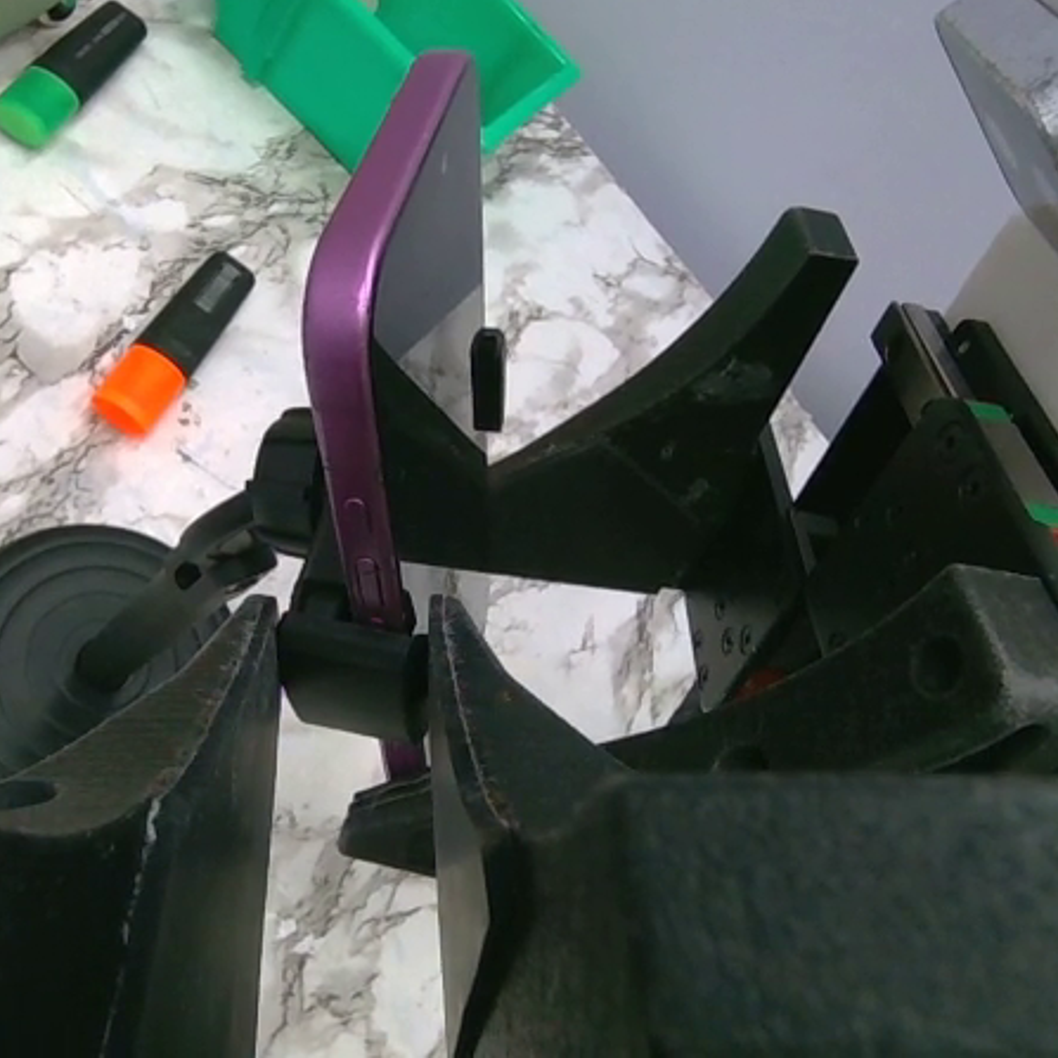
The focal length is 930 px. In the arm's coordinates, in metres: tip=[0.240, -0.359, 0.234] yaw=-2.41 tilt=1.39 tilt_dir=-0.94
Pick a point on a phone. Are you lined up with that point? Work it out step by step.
Phone: at (398, 263)
Going straight down, the gripper lands at: (356, 619)
Offset right in the image ~ -0.019 m (as if seen from straight overhead; perspective puts the point's pixel right of the landing spot)
Offset up in the image ~ 0.030 m
Image right, in the arm's axes = (cos(yaw), sin(yaw)) = (cos(-2.41), sin(-2.41)) = (-0.744, -0.668)
Image up, in the arm's axes = (-sin(yaw), cos(yaw)) = (0.668, -0.744)
Move = offset right * image right + offset up * image up = -0.019 * (-0.744, -0.668) + 0.030 * (0.668, -0.744) = (0.034, -0.010) m
Target = tip + move = (0.240, -0.359) + (0.034, -0.010) = (0.274, -0.369) m
Length of the move = sqrt(0.034**2 + (-0.010)**2) = 0.035 m
Lined up (within 0.02 m)? 0.035 >= 0.02, so no
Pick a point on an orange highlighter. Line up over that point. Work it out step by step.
Orange highlighter: at (166, 353)
Going straight down, the gripper lands at: (356, 619)
Offset right in the image ~ 0.005 m (as if seen from straight overhead; perspective puts the point's pixel left of the landing spot)
Offset up in the image ~ 0.184 m
Image right, in the arm's axes = (cos(yaw), sin(yaw)) = (cos(-2.41), sin(-2.41)) = (-0.744, -0.668)
Image up, in the arm's axes = (-sin(yaw), cos(yaw)) = (0.668, -0.744)
Move = offset right * image right + offset up * image up = 0.005 * (-0.744, -0.668) + 0.184 * (0.668, -0.744) = (0.119, -0.140) m
Target = tip + move = (0.240, -0.359) + (0.119, -0.140) = (0.359, -0.499) m
Length of the move = sqrt(0.119**2 + (-0.140)**2) = 0.184 m
Already lined up (within 0.02 m)? 0.184 >= 0.02, so no
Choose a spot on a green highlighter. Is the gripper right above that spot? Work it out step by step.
Green highlighter: at (46, 98)
Going straight down, the gripper lands at: (356, 619)
Offset right in the image ~ -0.065 m
Offset up in the image ~ 0.295 m
Image right, in the arm's axes = (cos(yaw), sin(yaw)) = (cos(-2.41), sin(-2.41)) = (-0.744, -0.668)
Image up, in the arm's axes = (-sin(yaw), cos(yaw)) = (0.668, -0.744)
Move = offset right * image right + offset up * image up = -0.065 * (-0.744, -0.668) + 0.295 * (0.668, -0.744) = (0.245, -0.176) m
Target = tip + move = (0.240, -0.359) + (0.245, -0.176) = (0.485, -0.535) m
Length of the move = sqrt(0.245**2 + (-0.176)**2) = 0.302 m
Lined up (within 0.02 m)? 0.302 >= 0.02, so no
